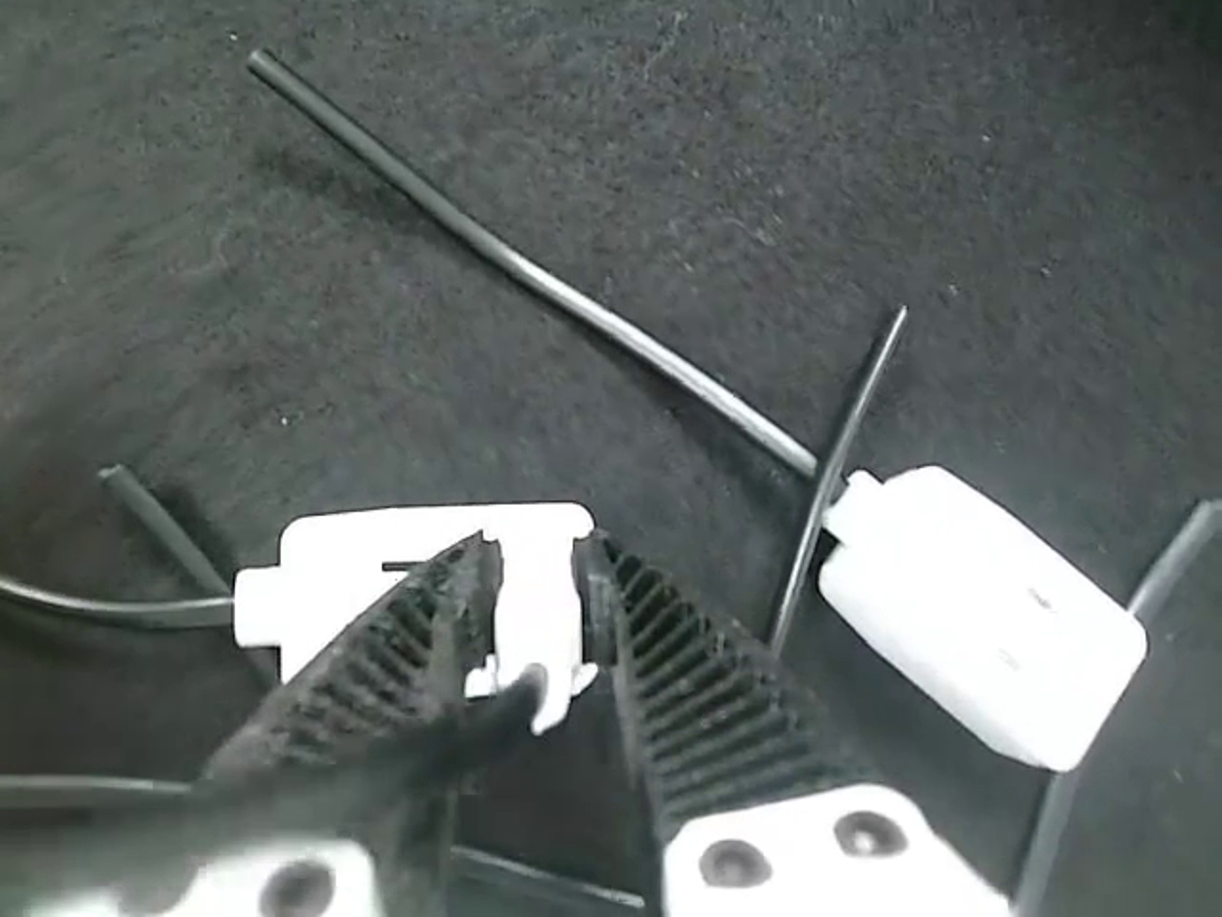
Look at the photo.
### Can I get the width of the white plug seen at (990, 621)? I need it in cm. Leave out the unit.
3.2

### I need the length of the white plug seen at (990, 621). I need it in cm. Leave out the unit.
5.6

